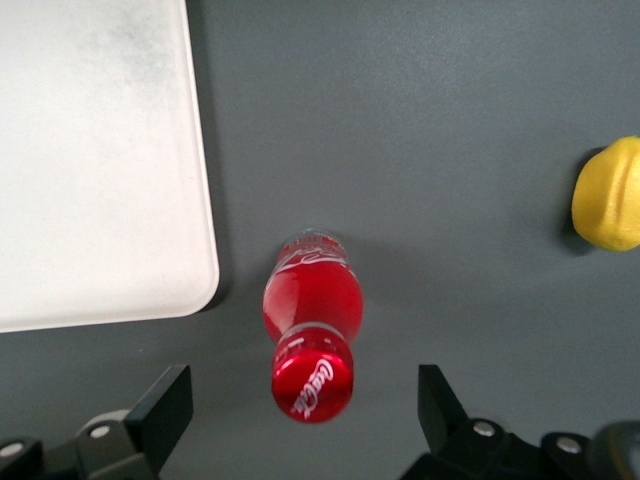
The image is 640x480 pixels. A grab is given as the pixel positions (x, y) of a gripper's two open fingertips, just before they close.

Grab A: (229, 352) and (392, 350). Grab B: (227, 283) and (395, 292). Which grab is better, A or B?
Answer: A

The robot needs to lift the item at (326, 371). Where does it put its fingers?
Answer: [[248, 348], [375, 341]]

